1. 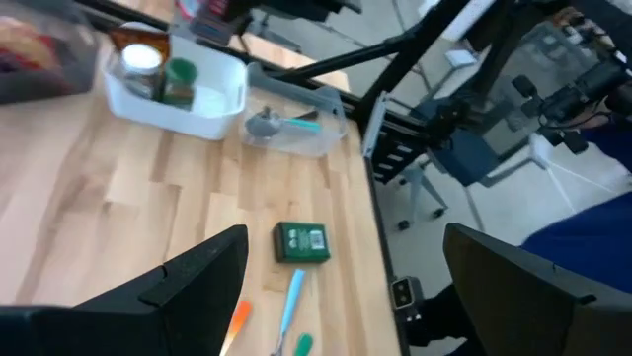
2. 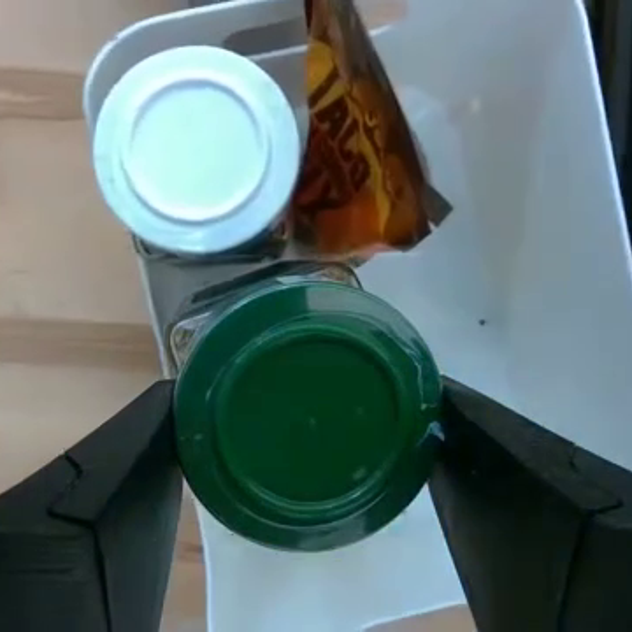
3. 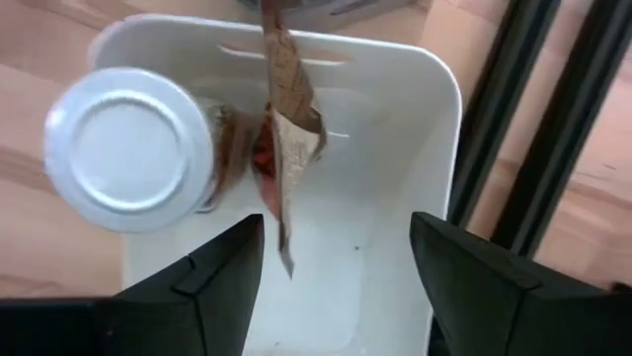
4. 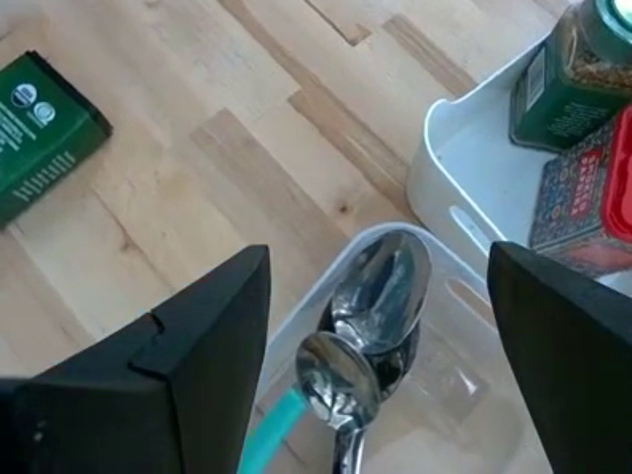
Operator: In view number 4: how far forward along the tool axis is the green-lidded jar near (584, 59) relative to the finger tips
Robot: 14.6 cm
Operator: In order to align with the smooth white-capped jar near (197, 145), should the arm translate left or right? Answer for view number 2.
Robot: left
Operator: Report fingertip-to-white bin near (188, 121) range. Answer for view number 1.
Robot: 44.7 cm
